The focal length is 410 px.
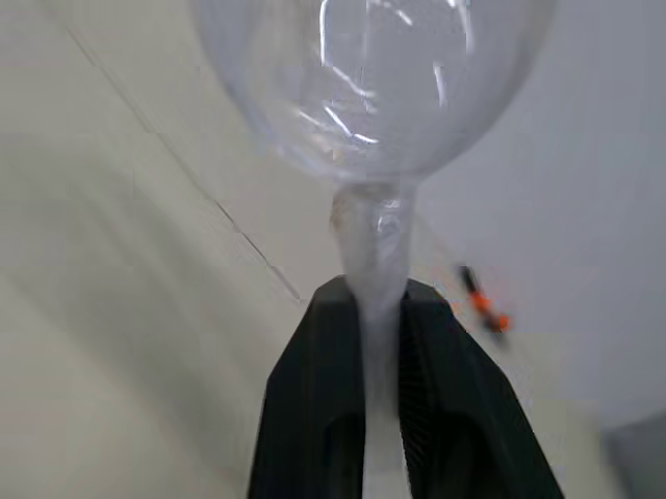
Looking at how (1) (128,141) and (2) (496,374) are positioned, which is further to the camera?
(1) (128,141)

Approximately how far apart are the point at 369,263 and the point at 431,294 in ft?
0.042

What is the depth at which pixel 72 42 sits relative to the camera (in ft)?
0.852

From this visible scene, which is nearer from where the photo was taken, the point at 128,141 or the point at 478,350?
the point at 478,350

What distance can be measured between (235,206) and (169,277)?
0.318 ft

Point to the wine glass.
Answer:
(380, 84)

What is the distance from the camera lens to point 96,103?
24.1 centimetres

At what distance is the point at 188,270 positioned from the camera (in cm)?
21.8

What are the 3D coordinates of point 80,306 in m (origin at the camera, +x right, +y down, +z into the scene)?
(-0.097, 0.022, 0.160)

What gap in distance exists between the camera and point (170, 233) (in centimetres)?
22.3

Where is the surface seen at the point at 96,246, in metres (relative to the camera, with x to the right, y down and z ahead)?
(-0.103, -0.002, 0.182)

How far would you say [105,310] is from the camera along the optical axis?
167 mm

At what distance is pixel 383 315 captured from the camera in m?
0.077

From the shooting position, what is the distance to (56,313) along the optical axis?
15.1 centimetres

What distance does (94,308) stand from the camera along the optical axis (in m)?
0.164

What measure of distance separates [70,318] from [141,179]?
103 millimetres

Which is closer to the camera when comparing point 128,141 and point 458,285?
point 128,141

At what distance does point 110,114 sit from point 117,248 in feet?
0.340
